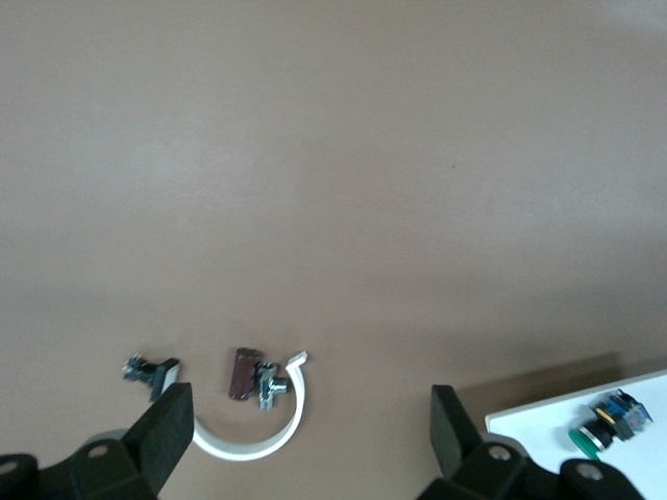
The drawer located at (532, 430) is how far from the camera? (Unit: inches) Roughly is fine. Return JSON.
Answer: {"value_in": 19}
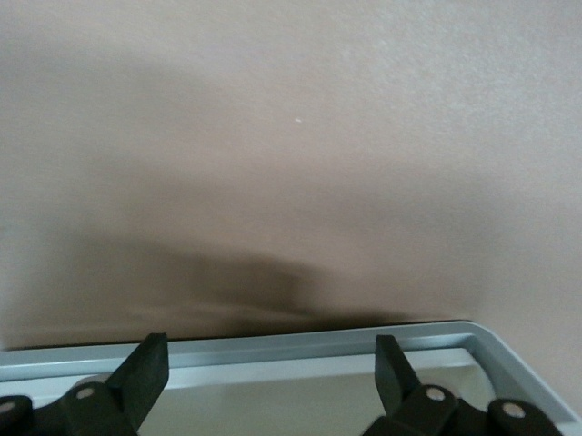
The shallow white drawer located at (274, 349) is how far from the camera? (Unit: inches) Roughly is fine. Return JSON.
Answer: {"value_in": 7}
